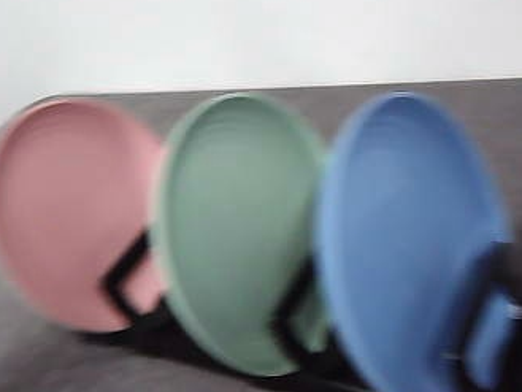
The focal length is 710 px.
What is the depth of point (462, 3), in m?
0.717
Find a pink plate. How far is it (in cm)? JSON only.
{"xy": [72, 167], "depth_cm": 62.4}
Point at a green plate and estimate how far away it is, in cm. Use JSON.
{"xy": [240, 169], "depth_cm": 51.6}
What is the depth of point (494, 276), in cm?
45.4
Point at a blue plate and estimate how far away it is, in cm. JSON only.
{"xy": [410, 208], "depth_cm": 45.8}
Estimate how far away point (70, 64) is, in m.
1.053
